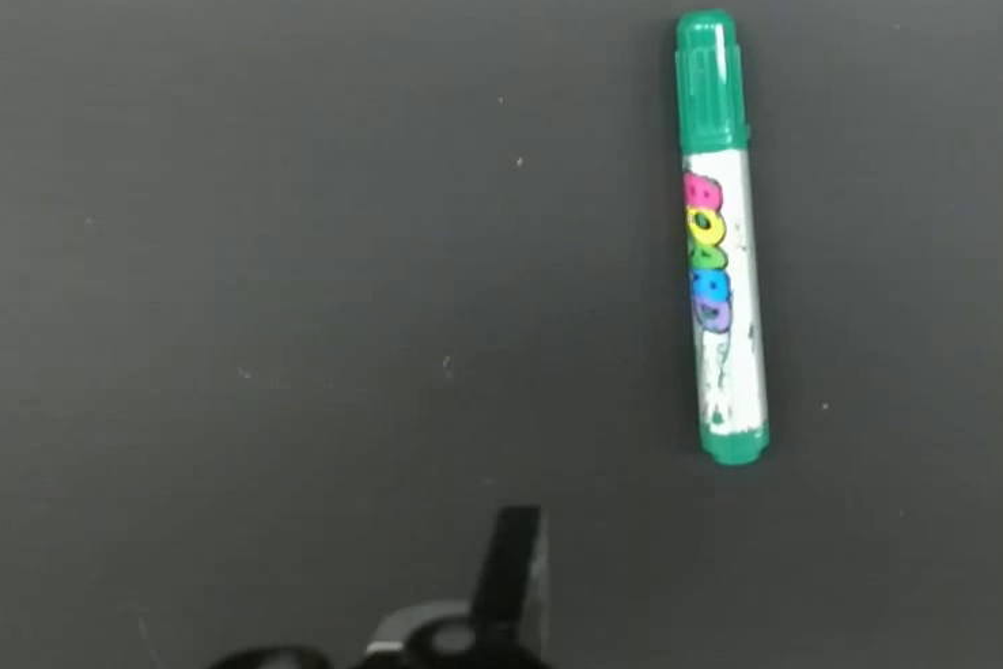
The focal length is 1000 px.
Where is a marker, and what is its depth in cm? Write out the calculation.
Pixel: (710, 56)
Edges: (705, 12), (736, 463)
Apparent size = √((736 - 705)² + (463 - 12)²) = 452 px
True size ≈ 12.2 cm
Distance = focal length × true size / apparent size = 1000 × 12.2 / 452 = 27.0 cm
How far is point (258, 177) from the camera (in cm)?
27.2
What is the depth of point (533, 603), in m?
0.133
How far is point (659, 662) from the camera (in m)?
0.333
